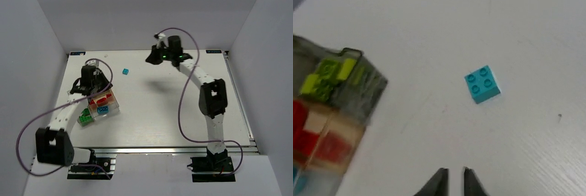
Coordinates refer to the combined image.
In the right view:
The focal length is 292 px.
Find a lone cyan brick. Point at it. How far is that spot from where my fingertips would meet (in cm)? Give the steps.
Where the fingertips would meet: pixel (456, 174), depth: about 14.9 cm
Lone cyan brick: pixel (483, 84), depth: about 33.6 cm
Forward = object depth - fingertip depth = 33.6 - 14.9 = 18.7 cm
Right of the fingertips: about 2.3 cm
Down from the fingertips: about -8.3 cm
Total distance = sqrt(forward^2 + right^2 + down^2) = sqrt(18.7^2 + 2.3^2 + (-8.3)^2) = 20.6 cm
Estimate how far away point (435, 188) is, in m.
0.113
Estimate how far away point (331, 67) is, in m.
0.414
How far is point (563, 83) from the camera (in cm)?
32.2
